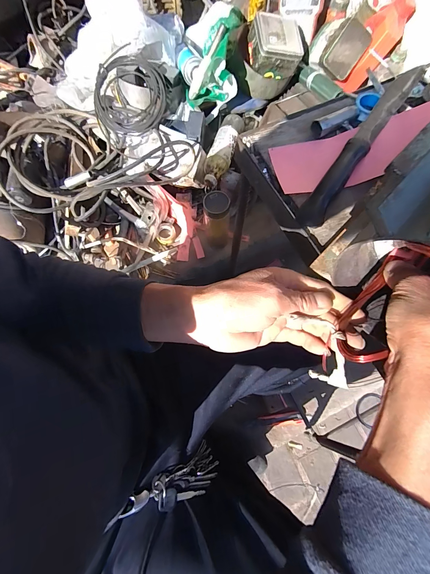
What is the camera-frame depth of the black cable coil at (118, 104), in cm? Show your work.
Opposite edges: (127, 55), (127, 135)
Actual size across the line of sight: about 20.8 cm
Size in pixels = 135 - 55 = 80 px
Focal length: about 270 px
Depth = focal length * actual size / size in pixels = 270 * 20.8 / 80 = 70.2 cm
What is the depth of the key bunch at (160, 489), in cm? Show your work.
Opposite edges: (105, 532), (212, 454)
Actual size across the line of sight: about 20.8 cm
Size in pixels = sqrt((212 - 105)^2 + (532 - 454)^2) = 132 px
Depth = focal length * actual size / size in pixels = 270 * 20.8 / 132 = 42.5 cm
